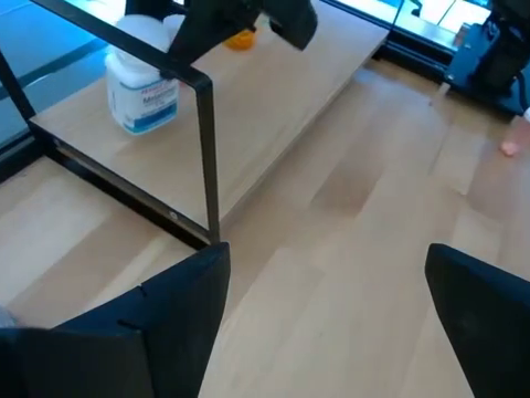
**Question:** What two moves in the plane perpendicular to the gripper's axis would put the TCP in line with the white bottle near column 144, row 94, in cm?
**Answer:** Move the gripper 13.0 centimeters left and 4.0 centimeters up.

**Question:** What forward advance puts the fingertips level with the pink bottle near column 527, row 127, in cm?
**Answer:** 33.1 centimeters in the pointing direction.

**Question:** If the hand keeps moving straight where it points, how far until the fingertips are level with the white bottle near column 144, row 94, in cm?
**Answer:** Something like 19.3 centimeters.

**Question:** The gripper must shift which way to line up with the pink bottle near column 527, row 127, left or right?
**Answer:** Right, judging by the image.

